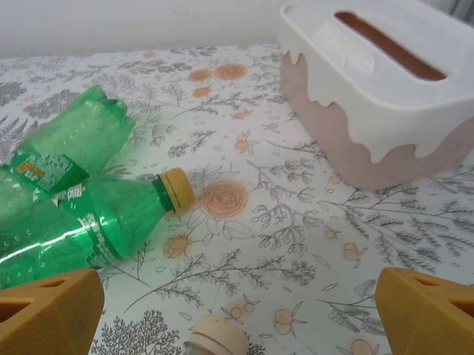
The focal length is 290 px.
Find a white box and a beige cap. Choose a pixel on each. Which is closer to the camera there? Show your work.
White box: pixel (378, 111), depth ≈ 18.0 cm
Beige cap: pixel (215, 336), depth ≈ 15.2 cm
Depths: 15.2 < 18.0
Closer: beige cap
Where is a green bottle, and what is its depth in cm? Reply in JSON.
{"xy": [81, 229], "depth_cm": 17.5}
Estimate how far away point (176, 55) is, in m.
0.418
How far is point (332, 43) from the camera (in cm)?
23.3
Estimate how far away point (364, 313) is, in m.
0.183
